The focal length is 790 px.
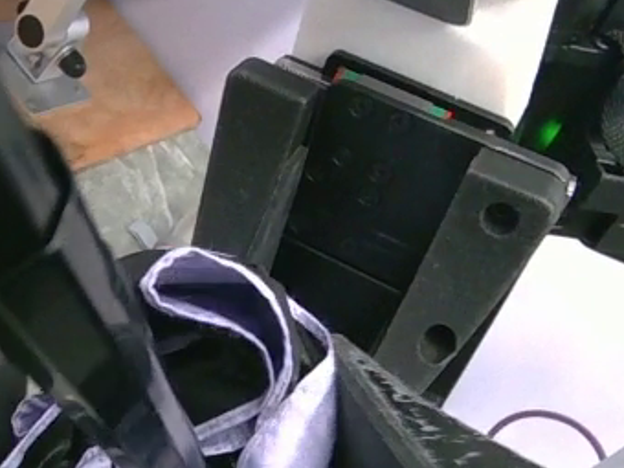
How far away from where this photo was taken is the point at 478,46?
190mm

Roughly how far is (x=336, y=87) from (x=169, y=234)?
562 millimetres

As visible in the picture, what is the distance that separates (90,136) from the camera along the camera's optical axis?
0.718 meters

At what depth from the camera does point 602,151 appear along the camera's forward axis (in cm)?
27.1

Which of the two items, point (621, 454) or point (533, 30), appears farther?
point (621, 454)

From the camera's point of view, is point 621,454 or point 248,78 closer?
point 248,78

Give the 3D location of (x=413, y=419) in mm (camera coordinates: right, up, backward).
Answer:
(12, -23, -100)

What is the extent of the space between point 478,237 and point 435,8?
0.052 meters

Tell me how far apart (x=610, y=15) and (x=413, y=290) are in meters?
0.119

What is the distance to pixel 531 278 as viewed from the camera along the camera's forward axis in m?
0.861

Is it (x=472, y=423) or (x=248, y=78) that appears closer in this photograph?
(x=248, y=78)

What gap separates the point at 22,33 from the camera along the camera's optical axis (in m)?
0.641

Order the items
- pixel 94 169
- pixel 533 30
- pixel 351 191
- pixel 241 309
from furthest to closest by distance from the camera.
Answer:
pixel 94 169 > pixel 351 191 > pixel 533 30 > pixel 241 309

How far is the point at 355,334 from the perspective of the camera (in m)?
0.229

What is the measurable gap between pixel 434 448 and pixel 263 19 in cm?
81.0

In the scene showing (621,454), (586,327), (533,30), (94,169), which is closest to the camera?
(533,30)

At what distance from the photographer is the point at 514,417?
91.6 cm

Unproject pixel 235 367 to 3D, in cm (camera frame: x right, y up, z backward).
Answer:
(-1.3, -2.2, -12.8)

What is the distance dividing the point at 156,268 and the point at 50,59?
59.8cm

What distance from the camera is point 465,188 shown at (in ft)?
0.597

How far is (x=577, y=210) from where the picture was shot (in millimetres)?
281

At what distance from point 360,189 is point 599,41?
0.100 m

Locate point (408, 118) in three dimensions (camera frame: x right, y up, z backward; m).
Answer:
(0.022, 0.027, -0.193)
